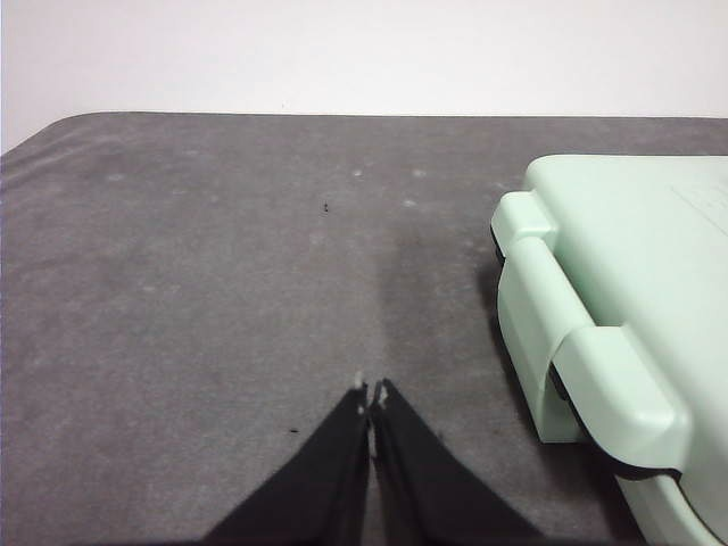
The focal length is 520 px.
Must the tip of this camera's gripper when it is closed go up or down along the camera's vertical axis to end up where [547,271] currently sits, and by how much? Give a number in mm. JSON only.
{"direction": "up", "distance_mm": 31}

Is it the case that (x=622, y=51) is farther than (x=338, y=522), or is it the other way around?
(x=622, y=51)

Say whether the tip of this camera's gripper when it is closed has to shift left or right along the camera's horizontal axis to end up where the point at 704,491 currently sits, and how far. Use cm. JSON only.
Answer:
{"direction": "right", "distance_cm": 10.2}

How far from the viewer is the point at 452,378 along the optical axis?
28.7cm

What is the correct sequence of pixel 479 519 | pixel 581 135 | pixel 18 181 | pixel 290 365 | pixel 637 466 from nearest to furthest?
pixel 479 519
pixel 637 466
pixel 290 365
pixel 18 181
pixel 581 135

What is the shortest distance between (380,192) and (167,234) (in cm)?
19.2

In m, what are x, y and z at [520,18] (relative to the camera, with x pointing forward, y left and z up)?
(0.625, -0.178, 0.307)

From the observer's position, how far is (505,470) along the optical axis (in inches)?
9.42

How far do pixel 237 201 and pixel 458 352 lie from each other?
0.257 metres

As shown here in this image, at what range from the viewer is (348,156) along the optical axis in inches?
22.11

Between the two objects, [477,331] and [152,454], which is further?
[477,331]

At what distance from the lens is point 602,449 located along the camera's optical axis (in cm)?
18.0

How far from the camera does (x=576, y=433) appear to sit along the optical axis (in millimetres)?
246

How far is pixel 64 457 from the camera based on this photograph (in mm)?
240

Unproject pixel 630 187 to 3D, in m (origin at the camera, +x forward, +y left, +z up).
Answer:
(0.291, -0.144, 0.048)

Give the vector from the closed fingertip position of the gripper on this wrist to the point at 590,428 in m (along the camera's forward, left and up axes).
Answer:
(0.062, -0.077, -0.026)

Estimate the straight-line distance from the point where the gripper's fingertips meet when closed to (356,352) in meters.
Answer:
0.181

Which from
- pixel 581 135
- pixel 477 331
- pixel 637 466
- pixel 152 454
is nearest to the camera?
pixel 637 466

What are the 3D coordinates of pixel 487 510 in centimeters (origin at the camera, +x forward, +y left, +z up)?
(7.1, -1.6, -3.2)

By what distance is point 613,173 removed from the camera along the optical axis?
30.8 cm

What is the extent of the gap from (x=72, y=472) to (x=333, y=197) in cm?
30.6

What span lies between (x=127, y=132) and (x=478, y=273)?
0.463 meters

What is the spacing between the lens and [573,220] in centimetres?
26.5

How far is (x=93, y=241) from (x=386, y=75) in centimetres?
41.3

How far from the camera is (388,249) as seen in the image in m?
0.401

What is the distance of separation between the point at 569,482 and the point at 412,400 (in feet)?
0.271

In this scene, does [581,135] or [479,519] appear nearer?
[479,519]
